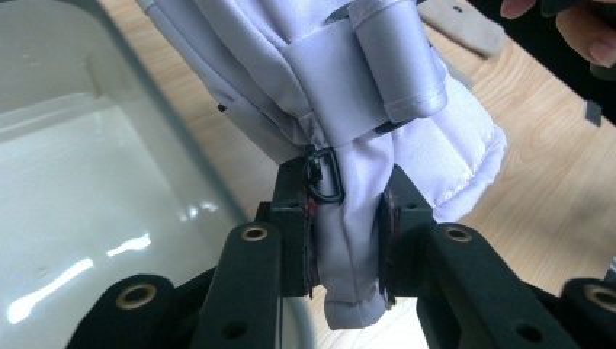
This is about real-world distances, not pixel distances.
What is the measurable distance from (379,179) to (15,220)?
0.771 ft

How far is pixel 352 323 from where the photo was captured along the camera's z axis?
3.74 inches

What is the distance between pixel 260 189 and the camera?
25.3cm

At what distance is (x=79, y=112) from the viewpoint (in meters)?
0.24

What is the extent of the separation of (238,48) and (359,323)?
85 mm

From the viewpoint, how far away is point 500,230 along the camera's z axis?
0.967 feet

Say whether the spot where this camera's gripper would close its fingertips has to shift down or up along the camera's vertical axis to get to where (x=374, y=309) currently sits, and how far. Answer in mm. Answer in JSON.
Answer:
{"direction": "down", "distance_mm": 33}

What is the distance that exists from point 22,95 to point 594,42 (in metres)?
0.36

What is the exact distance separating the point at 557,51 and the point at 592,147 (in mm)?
171

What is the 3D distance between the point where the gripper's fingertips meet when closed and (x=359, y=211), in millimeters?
28

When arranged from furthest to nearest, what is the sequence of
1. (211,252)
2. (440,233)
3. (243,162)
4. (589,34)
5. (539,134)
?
(539,134) > (243,162) > (211,252) > (589,34) > (440,233)

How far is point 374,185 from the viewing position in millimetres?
88

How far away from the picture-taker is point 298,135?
0.306 ft

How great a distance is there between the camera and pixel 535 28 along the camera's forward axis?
47.7 centimetres

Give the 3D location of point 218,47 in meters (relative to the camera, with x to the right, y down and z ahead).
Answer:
(-0.024, -0.034, 0.085)

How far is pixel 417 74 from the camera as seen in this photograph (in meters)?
0.07

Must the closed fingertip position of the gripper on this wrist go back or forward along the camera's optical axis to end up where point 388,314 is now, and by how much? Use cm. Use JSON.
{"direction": "forward", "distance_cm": 11.8}

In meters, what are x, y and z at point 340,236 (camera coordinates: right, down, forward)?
(0.009, 0.017, 0.088)

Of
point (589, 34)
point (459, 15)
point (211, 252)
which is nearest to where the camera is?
point (589, 34)

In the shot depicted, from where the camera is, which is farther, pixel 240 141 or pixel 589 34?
pixel 240 141

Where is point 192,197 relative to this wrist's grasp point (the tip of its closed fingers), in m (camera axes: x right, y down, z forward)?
(-0.096, 0.009, 0.122)

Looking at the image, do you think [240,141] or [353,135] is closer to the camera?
[353,135]

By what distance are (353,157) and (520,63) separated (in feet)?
1.58

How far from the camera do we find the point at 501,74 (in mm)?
416

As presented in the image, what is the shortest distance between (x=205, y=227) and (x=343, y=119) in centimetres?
17.6

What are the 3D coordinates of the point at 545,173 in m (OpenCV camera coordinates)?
(0.263, -0.001, 0.346)

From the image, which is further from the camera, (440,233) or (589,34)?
(589,34)
